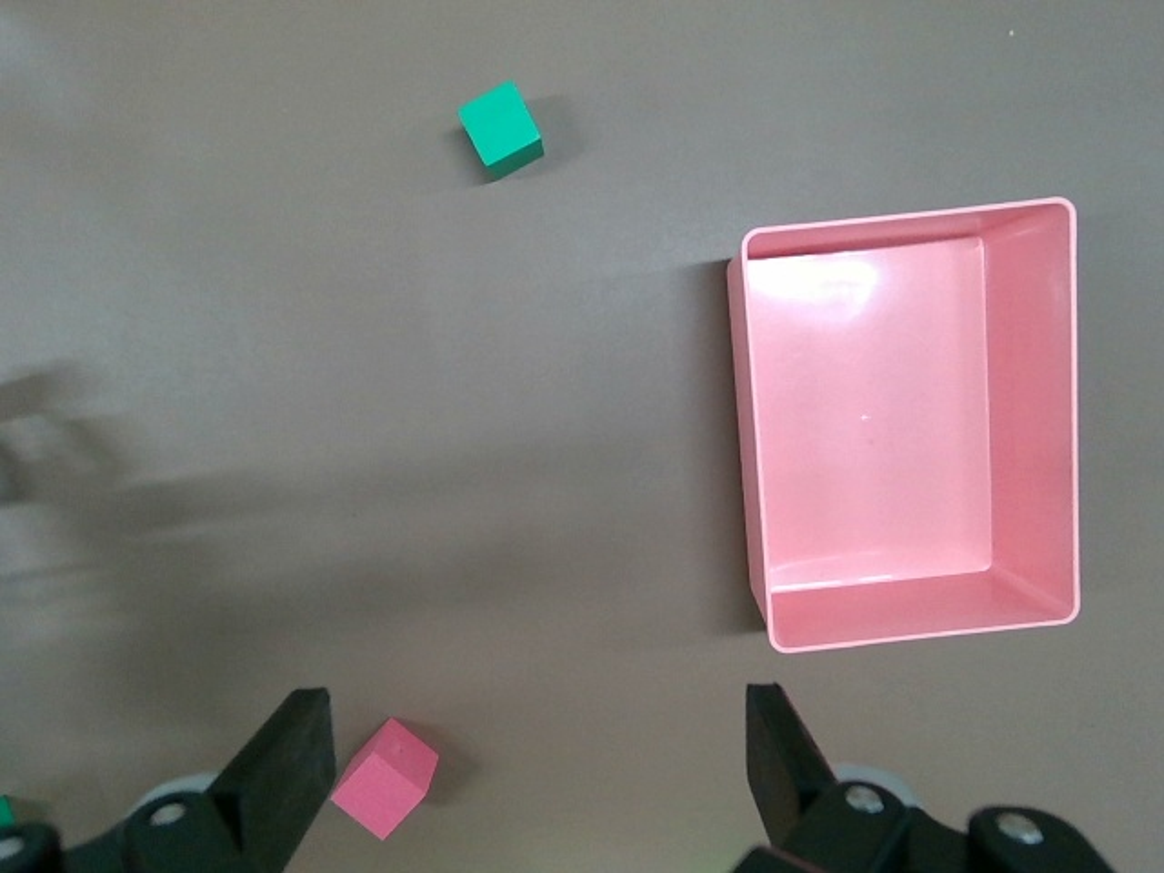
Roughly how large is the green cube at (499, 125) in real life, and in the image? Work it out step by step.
Physical span ≈ 5.9 cm
Opposite edges: (482, 95), (521, 165)
Span in pixels = sqrt((521 - 482)^2 + (165 - 95)^2) = 80 px
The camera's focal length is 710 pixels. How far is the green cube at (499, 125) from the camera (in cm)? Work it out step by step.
Depth = focal length * physical span / span in pixels = 710 * 5.9 / 80 = 52.4 cm
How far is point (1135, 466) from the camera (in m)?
0.62
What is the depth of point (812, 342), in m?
0.61
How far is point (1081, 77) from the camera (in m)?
0.57
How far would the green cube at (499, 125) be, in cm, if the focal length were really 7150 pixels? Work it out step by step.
Depth = focal length * physical span / span in pixels = 7150 * 5.9 / 80 = 527.3 cm
